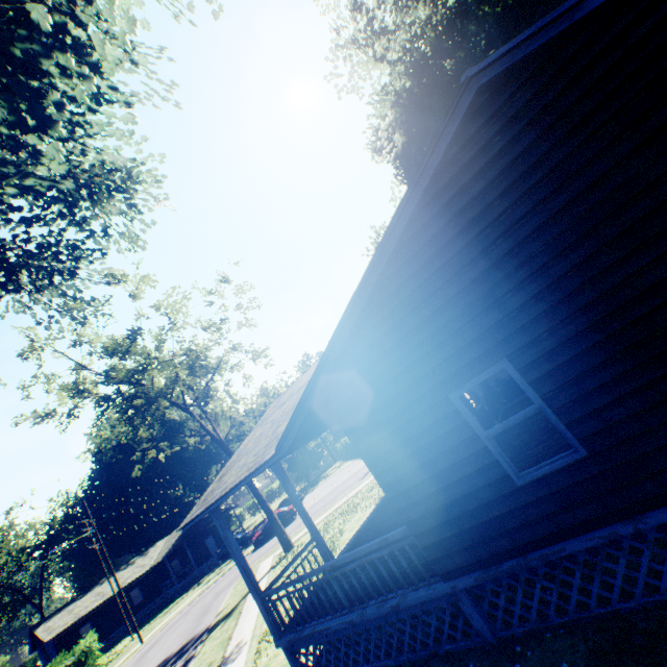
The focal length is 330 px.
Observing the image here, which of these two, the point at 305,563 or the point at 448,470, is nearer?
the point at 448,470

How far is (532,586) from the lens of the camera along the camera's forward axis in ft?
19.4

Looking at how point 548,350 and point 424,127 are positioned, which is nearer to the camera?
point 548,350

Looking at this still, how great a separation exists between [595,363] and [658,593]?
123 inches

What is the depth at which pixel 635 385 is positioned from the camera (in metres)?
4.14

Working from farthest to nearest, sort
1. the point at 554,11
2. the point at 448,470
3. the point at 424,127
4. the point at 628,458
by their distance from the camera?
1. the point at 424,127
2. the point at 448,470
3. the point at 628,458
4. the point at 554,11

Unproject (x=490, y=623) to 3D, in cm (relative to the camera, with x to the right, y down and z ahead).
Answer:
(254, 471, 541)

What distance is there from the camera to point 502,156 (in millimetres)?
4633

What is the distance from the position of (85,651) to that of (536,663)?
117 feet

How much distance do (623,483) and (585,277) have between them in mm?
2687

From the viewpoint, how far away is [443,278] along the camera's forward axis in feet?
17.0

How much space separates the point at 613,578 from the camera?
5020mm

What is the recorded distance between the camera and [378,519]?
11492 millimetres

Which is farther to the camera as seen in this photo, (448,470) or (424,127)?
(424,127)

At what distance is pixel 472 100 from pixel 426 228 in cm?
169

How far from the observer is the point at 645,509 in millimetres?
4199

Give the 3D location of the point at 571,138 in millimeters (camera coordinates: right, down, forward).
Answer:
(3024, -2481, 4234)

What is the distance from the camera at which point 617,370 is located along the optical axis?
4.21 meters

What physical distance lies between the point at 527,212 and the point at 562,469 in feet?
11.7

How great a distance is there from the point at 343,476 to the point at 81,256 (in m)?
32.9

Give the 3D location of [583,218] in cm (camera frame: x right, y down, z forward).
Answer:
(318, -147, 425)

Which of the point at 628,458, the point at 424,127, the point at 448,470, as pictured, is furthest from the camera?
the point at 424,127

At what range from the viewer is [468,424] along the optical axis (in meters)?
5.20
